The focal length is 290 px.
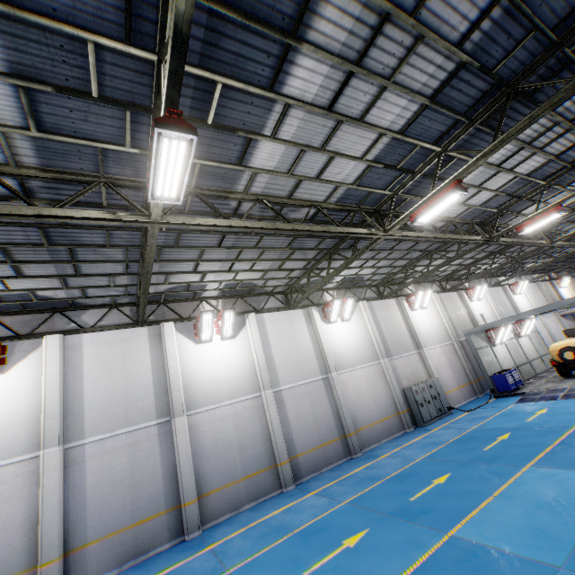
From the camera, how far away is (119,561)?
9258 millimetres

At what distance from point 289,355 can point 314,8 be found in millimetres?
13253

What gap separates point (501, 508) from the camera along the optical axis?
685 cm

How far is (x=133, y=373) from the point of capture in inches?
457

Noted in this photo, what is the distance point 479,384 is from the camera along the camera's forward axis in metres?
20.7

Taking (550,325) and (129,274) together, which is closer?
(129,274)

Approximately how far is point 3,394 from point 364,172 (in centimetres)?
1381

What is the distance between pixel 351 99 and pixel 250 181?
3.03 metres

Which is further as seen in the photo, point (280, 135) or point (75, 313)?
point (75, 313)

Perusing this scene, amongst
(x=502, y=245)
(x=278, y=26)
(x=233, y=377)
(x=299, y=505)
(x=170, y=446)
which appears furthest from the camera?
(x=502, y=245)

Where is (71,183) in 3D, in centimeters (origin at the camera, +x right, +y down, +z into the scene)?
(-474, -228, 631)

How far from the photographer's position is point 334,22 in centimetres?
476

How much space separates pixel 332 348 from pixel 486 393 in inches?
531

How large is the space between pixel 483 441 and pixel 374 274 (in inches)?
387

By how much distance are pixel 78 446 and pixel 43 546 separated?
8.61 feet

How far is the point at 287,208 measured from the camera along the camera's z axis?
30.4 ft

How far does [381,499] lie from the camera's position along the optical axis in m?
8.98

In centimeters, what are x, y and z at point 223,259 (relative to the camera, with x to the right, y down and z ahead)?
(-251, -111, 1125)

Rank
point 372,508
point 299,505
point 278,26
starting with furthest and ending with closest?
point 299,505 > point 372,508 > point 278,26

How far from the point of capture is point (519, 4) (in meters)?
5.21

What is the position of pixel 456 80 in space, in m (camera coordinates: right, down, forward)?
(3.79, -4.64, 6.44)

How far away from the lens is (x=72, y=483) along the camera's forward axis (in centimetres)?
952
